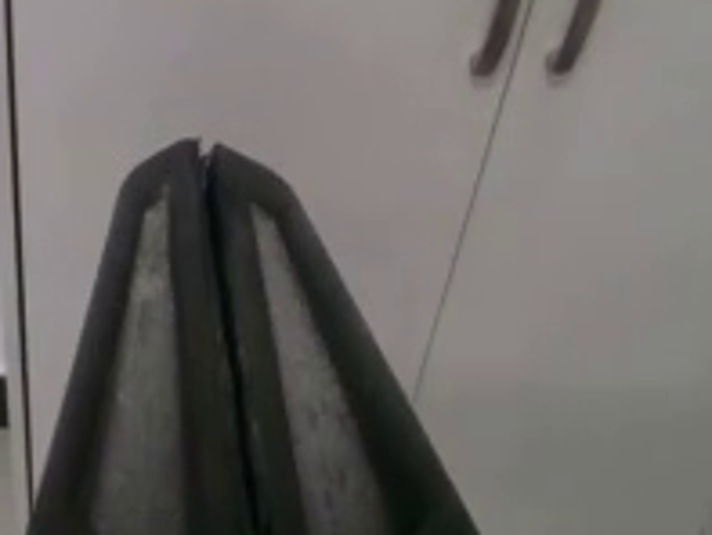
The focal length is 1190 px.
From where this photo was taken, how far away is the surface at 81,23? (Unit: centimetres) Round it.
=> 50
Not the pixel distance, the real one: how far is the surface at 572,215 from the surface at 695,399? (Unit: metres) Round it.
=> 0.20
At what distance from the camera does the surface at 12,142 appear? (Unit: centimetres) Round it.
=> 53
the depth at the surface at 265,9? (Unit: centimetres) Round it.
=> 52
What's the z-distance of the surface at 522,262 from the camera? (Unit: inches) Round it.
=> 26
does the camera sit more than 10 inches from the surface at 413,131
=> Yes
